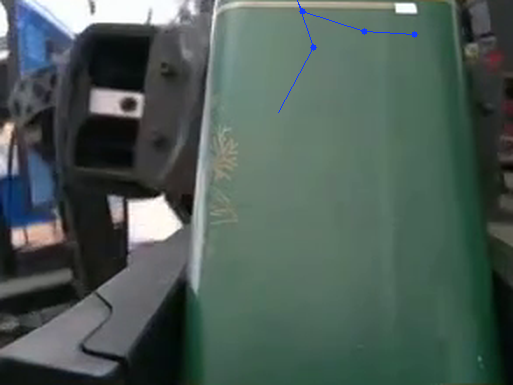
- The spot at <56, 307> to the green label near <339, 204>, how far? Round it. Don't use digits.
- Forty-four inches.
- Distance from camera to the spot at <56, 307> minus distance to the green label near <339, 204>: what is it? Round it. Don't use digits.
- Forty-one inches.
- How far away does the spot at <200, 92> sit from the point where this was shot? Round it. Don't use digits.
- Eight inches.
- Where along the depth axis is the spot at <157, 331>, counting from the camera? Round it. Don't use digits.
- Three inches.
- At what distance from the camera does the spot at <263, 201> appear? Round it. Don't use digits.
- Three inches.
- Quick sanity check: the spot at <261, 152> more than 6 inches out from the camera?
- No.
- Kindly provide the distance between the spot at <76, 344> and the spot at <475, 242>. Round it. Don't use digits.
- Two inches.
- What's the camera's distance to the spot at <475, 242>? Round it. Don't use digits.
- Three inches.
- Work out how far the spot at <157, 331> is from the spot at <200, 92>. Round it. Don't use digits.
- Five inches.
